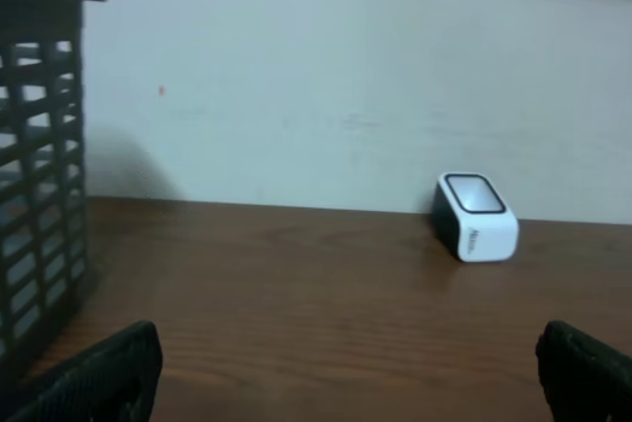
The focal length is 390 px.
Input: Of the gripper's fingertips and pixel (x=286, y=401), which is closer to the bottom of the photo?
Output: Pixel (x=286, y=401).
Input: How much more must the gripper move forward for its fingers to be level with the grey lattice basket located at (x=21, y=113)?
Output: 7.0 in.
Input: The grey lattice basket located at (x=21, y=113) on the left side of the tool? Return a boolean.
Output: True
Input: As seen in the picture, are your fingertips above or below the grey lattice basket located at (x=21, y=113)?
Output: Below.
